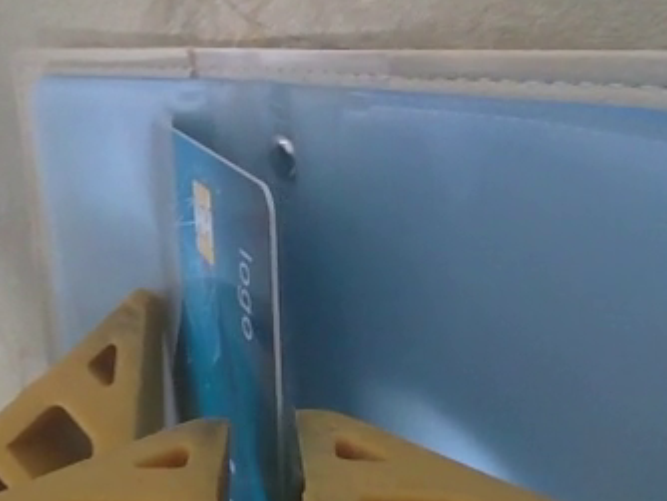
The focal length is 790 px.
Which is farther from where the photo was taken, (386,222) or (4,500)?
(386,222)

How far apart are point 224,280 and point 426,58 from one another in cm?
4.5

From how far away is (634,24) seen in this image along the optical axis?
0.080m

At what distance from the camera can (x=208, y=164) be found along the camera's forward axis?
0.386 feet

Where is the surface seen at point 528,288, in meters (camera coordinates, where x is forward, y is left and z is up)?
(0.093, -0.022, -0.004)

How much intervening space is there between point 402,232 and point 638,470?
0.038m

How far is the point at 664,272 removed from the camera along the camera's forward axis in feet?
0.268

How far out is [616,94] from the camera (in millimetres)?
82

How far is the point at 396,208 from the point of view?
104 mm

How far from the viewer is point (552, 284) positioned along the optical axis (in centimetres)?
9.1

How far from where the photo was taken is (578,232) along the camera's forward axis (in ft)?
0.285

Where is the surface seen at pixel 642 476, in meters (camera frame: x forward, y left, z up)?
(0.090, -0.033, -0.024)

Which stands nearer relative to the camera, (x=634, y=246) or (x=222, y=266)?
(x=634, y=246)

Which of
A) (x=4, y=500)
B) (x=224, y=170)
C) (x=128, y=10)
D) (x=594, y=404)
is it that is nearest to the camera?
(x=4, y=500)

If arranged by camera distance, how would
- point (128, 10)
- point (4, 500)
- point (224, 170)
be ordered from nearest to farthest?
point (4, 500)
point (224, 170)
point (128, 10)

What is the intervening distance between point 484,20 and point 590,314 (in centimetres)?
3.5

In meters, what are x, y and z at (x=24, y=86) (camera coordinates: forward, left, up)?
(0.177, 0.073, 0.038)

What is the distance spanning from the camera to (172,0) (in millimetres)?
130

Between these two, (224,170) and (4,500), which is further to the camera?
(224,170)

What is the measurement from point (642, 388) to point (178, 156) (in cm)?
7.6

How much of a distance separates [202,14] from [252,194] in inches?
1.46

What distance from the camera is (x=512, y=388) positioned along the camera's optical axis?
3.92 inches

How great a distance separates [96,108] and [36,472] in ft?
0.218
